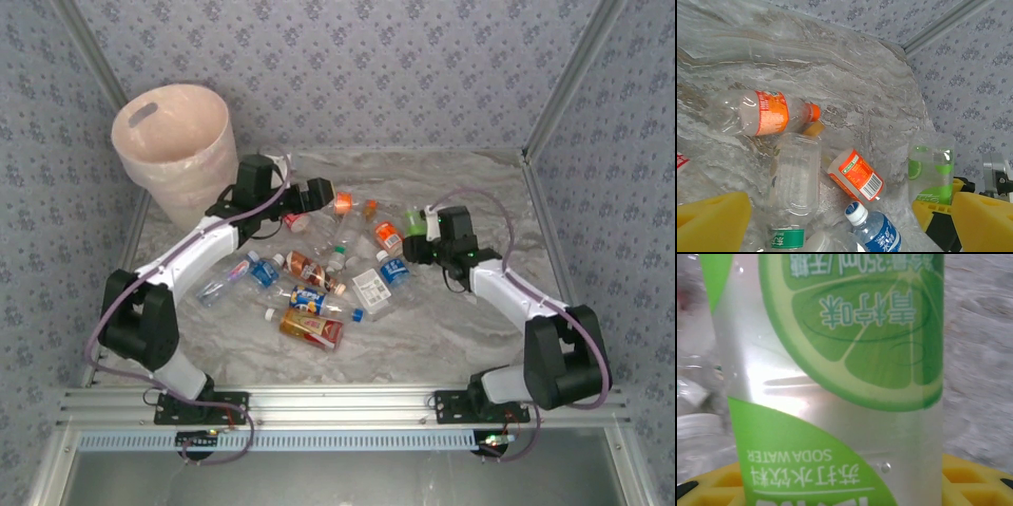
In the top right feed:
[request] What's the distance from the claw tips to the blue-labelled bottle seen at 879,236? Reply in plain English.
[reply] 9.5 inches from the fingertips.
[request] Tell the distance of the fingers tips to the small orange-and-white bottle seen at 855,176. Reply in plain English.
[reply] The gap is 8.7 inches.
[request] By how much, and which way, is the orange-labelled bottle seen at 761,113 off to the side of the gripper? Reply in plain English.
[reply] 4.2 inches to the left.
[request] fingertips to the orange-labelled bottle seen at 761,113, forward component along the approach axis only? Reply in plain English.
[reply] 6.4 inches ahead.
